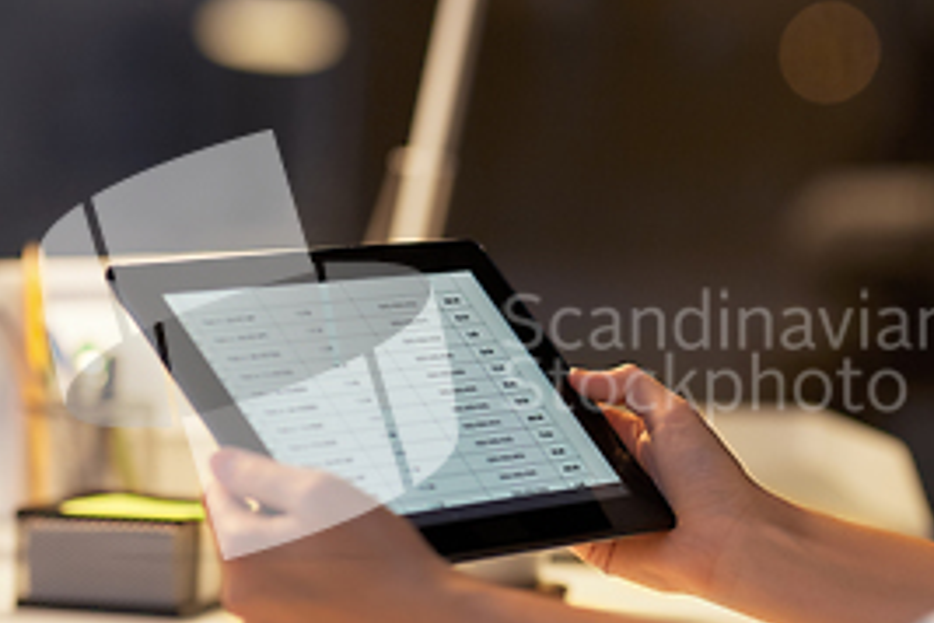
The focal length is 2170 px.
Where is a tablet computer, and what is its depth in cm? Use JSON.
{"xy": [397, 390], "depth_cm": 95.2}
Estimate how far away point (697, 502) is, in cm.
100.5
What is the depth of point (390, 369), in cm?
96.0
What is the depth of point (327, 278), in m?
0.983
